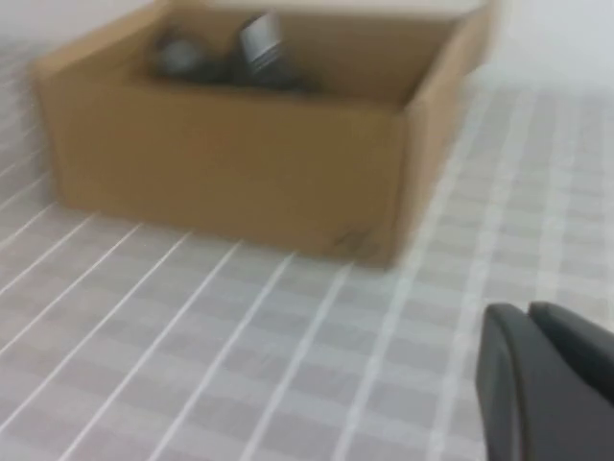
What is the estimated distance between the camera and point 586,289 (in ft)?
1.37

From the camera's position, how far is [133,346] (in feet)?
1.27

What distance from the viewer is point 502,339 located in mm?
100

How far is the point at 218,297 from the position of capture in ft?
1.39

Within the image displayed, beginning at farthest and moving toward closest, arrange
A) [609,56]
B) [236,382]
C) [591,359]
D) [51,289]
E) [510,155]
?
[609,56] > [510,155] > [51,289] > [236,382] > [591,359]

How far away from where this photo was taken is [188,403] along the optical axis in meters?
0.35

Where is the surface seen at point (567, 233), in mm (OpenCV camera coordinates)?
(219, -3, 475)

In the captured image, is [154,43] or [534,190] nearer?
[534,190]

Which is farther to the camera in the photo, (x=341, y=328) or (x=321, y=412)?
(x=341, y=328)

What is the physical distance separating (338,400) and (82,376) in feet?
0.53

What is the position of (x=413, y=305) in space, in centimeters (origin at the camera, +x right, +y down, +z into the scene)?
(8.2, 4.8, 41.0)

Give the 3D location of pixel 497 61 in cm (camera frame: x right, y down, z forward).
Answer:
(24.6, -21.8, 72.1)

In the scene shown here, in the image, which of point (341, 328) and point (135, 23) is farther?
point (135, 23)

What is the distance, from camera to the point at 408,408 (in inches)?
13.31

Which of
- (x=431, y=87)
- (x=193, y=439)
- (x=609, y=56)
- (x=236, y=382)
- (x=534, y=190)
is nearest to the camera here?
(x=193, y=439)

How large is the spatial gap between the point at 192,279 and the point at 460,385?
20.9 centimetres

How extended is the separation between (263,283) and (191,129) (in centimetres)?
12.7

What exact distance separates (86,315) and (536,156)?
448mm

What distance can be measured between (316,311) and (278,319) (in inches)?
1.07

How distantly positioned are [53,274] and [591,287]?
0.40m

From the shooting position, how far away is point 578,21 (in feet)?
2.19

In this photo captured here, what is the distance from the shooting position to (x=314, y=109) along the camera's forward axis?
384 millimetres

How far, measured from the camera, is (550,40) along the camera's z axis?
0.69 meters
